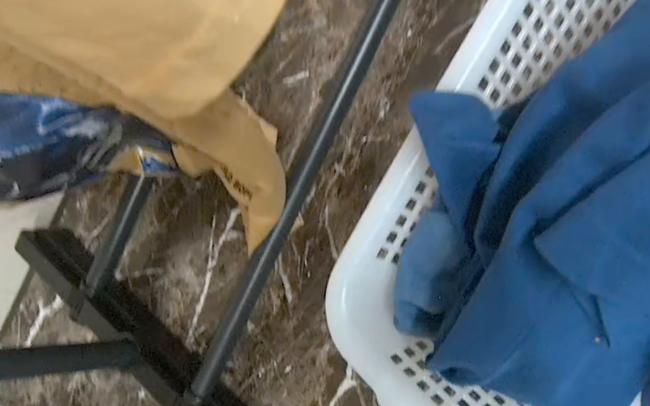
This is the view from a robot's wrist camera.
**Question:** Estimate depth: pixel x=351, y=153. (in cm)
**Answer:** 45.1 centimeters

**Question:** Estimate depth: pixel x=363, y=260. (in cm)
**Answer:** 31.4 centimeters

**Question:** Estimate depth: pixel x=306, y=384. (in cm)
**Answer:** 44.2 centimeters

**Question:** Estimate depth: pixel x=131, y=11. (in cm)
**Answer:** 16.0 centimeters

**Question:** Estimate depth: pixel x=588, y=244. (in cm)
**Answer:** 19.7 centimeters

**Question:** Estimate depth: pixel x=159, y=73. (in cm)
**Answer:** 17.9 centimeters

